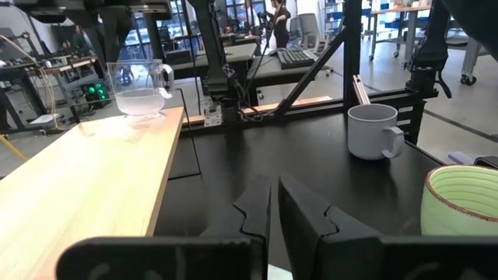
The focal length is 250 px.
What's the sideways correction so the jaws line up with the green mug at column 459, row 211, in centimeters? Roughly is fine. I'd say 17 centimeters to the right.
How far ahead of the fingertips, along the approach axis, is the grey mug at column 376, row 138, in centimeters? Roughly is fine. Close to 33 centimeters.
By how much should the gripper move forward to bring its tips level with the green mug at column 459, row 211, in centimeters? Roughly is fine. 9 centimeters forward.
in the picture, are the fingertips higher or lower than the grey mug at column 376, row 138 The fingertips are lower in the picture.
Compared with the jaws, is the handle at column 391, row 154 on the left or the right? That's right.
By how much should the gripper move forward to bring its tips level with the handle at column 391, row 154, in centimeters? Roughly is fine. 32 centimeters along the approach axis.
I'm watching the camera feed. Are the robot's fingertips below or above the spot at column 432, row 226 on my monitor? The robot's fingertips appear above the spot at column 432, row 226 in the 2D image.
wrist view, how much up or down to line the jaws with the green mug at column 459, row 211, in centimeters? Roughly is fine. Go 8 centimeters down.
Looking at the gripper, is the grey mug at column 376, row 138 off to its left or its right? Right for the grey mug at column 376, row 138.
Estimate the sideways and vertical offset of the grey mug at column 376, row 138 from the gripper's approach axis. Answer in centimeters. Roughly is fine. It's 22 centimeters to the right and 9 centimeters down.
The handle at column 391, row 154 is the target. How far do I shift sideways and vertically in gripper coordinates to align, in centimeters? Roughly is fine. Aligning the claw with the handle at column 391, row 154 in the gripper frame takes 24 centimeters to the right and 12 centimeters down.
